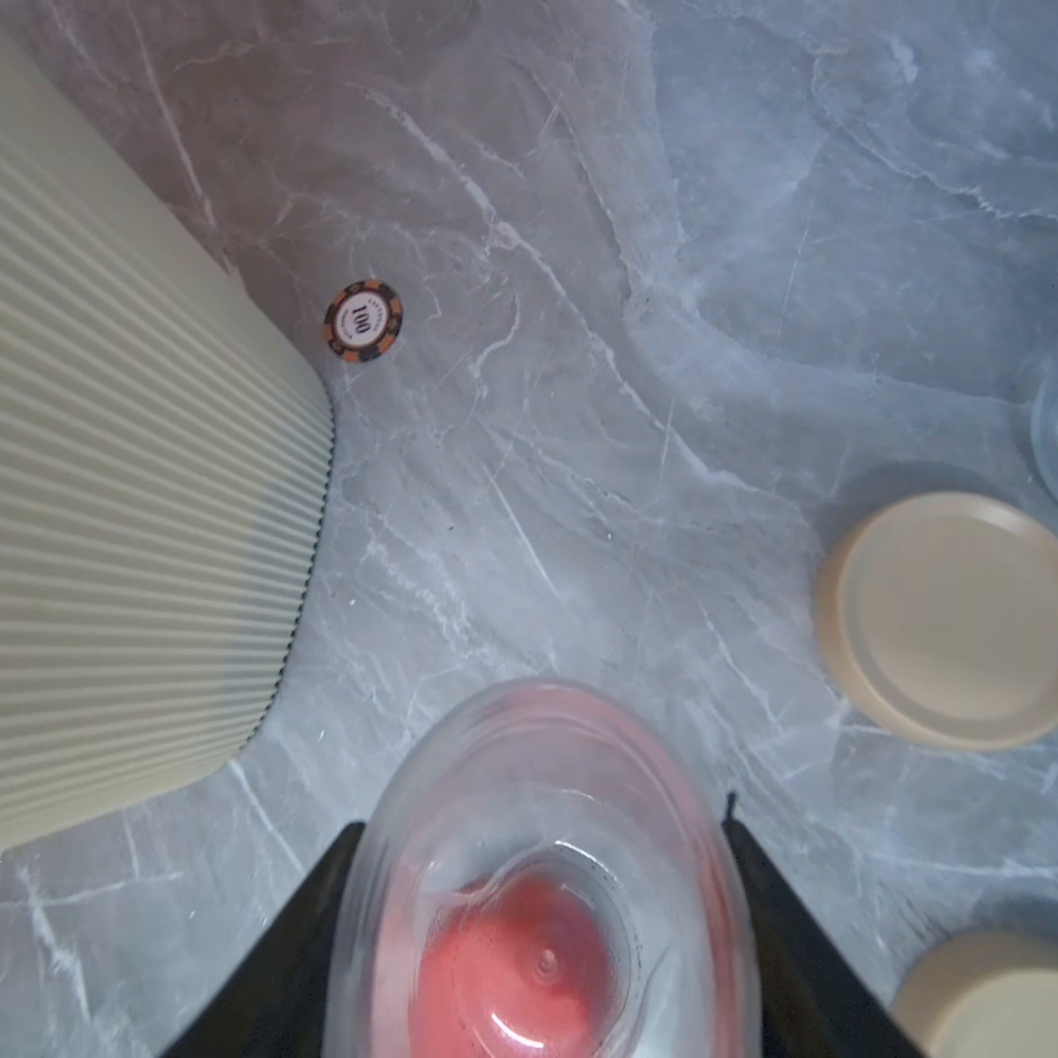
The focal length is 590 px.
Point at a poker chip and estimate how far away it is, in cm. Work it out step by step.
Pixel: (365, 314)
Edges: (333, 351), (393, 291)
Apparent size = sqrt((393 - 333)^2 + (351 - 291)^2) = 85 px
Actual size: about 4.0 cm
Depth = focal length * actual size / apparent size = 590 * 4.0 / 85 = 27.8 cm
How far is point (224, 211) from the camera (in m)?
0.326
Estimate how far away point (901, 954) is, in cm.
19.8
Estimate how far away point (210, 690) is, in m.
0.218
